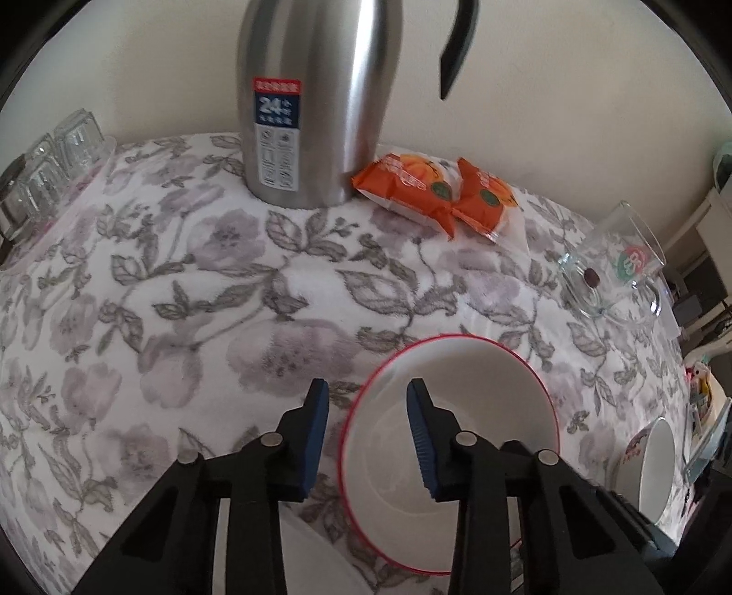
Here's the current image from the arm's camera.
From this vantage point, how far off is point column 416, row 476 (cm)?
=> I'd estimate 14.7 centimetres.
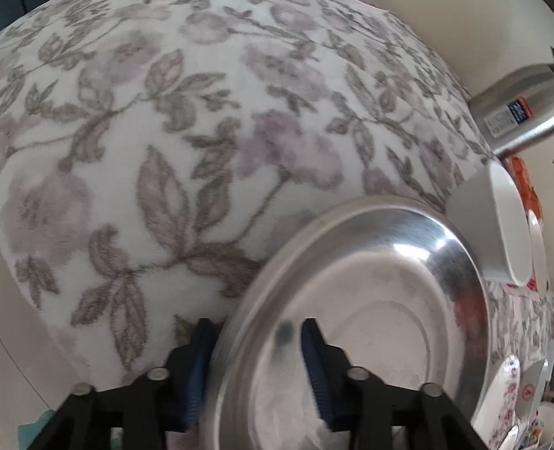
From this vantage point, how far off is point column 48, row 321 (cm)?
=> I'd estimate 8.6 centimetres.
